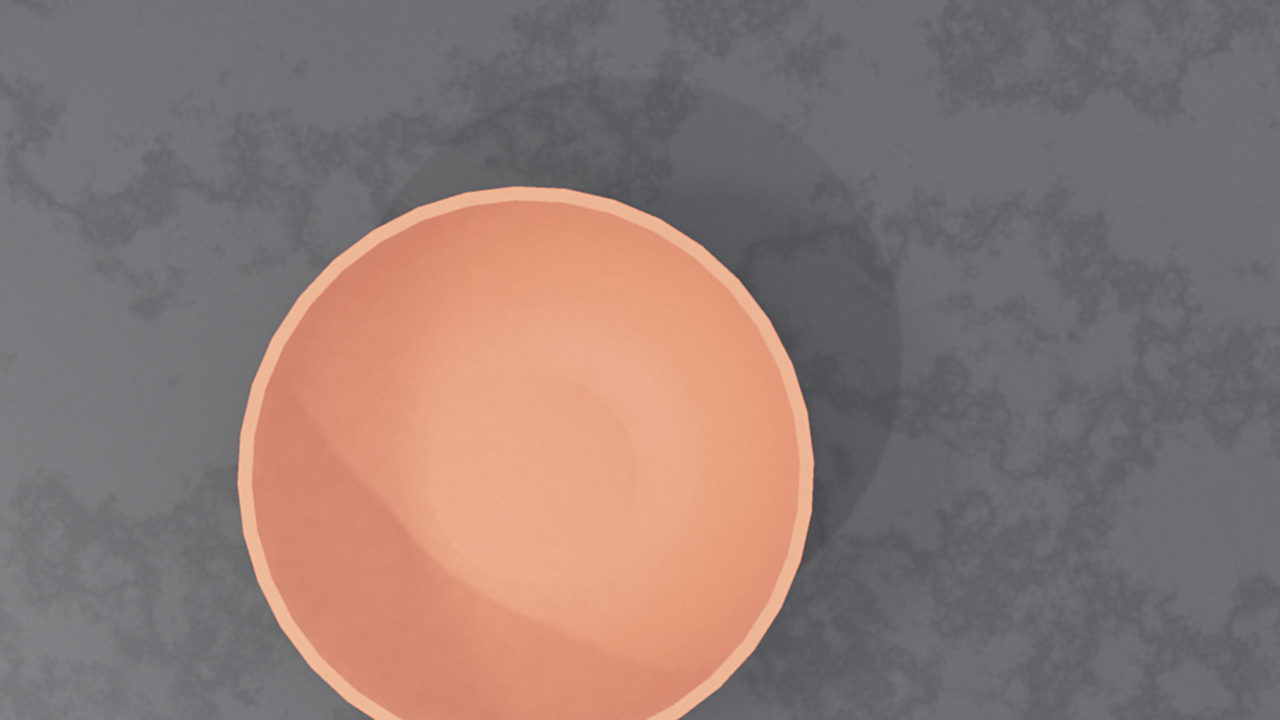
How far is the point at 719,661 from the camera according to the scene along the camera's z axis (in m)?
0.668

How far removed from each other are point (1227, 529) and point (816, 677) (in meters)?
0.104

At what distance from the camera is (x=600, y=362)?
712 mm

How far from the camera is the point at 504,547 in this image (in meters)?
0.710

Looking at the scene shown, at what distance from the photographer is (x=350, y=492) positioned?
704 mm

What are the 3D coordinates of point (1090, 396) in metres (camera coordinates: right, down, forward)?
(0.108, 0.009, 0.717)

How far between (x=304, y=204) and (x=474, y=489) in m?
0.080

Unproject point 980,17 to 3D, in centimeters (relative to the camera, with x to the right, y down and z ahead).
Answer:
(8.2, -8.2, 72.3)

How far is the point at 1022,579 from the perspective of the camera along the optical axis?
0.714 meters

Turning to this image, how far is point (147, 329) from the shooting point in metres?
0.718

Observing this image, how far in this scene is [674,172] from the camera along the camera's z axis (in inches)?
28.35

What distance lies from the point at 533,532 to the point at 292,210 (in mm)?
97

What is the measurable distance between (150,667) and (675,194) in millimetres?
168

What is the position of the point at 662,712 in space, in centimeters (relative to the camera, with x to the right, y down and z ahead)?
(0.5, 7.8, 66.3)

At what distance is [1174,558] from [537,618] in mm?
152

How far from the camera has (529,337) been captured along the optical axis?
0.712 m

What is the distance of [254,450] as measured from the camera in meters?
0.667
